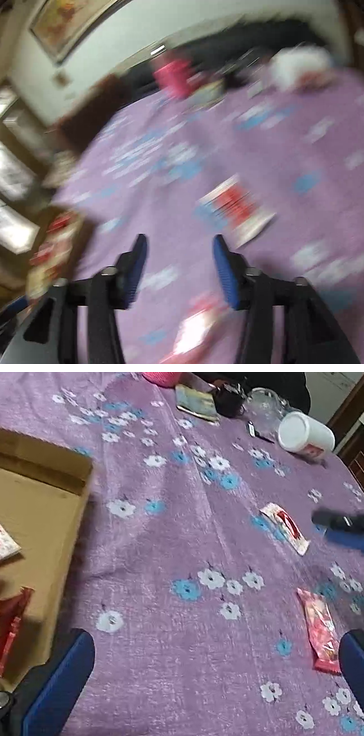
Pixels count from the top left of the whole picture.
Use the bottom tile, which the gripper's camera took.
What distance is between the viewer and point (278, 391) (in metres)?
1.464

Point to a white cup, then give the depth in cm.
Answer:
[305, 434], 56.6 cm

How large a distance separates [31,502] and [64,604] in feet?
0.327

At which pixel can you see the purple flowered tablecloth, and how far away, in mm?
[178, 525], 315 mm

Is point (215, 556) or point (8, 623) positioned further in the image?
point (215, 556)

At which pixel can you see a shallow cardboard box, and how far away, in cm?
[12,442], 23.9 cm

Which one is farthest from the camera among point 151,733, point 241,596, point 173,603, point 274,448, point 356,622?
point 274,448

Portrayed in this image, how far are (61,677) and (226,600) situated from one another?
0.671ft

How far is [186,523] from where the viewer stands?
0.322 metres

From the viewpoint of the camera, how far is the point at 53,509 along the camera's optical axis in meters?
0.256

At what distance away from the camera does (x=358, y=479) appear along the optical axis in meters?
1.309

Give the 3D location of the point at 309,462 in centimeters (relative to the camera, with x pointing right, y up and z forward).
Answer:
(27.4, 20.0, 63.1)

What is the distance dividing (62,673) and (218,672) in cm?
15.9

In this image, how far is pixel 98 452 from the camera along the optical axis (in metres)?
0.335

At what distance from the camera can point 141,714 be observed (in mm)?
182

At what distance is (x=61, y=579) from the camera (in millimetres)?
178

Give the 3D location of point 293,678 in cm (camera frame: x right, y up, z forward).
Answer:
(9.4, -10.9, 25.0)

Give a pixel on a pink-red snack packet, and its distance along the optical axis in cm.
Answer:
[320,630], 29.6 cm

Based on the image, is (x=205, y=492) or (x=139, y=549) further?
(x=205, y=492)

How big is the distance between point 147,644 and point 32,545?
113 mm

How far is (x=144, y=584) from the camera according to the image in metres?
0.251
